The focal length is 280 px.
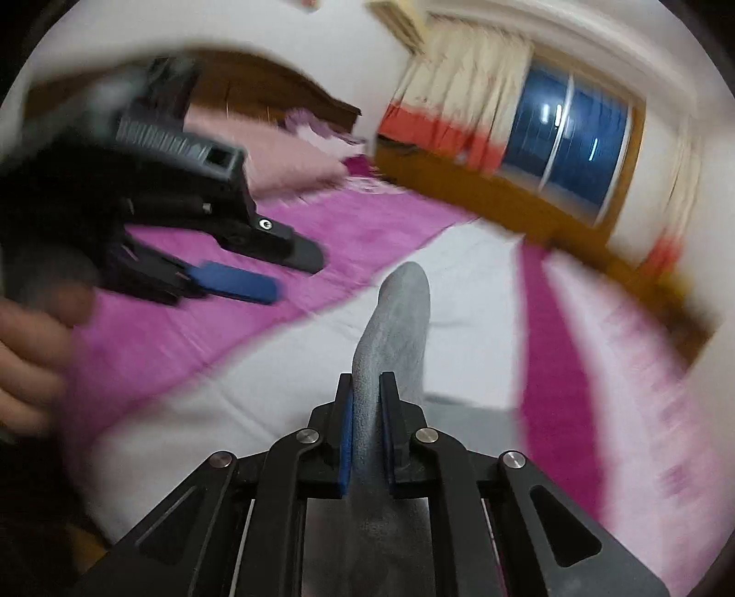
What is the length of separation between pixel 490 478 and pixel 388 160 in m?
2.671

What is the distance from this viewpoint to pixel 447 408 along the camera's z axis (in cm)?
29.8

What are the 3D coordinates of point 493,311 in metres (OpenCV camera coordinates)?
(0.259, 0.007, 0.544)

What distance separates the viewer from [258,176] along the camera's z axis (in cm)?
68.4

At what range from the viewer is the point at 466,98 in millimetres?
1991

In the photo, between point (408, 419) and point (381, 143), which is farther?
point (381, 143)

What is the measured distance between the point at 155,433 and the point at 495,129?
290.0cm

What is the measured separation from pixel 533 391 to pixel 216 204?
1.430ft

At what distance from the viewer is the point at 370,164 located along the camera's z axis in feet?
5.693

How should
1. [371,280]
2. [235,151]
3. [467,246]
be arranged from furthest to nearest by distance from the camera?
[467,246], [371,280], [235,151]

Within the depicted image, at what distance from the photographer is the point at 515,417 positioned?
30.8 centimetres

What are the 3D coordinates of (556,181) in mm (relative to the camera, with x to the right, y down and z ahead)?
(1877, -1272, 2156)

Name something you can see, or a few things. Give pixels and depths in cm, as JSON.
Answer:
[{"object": "dark wooden headboard", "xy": [276, 92], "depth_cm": 114.1}, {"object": "pink pillow", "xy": [294, 160], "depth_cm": 80.8}]

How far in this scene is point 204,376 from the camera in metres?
0.244

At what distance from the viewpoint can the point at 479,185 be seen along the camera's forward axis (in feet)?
6.795

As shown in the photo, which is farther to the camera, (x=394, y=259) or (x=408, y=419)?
(x=394, y=259)

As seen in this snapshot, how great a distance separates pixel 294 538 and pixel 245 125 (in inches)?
47.29

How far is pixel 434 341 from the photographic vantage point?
407 millimetres
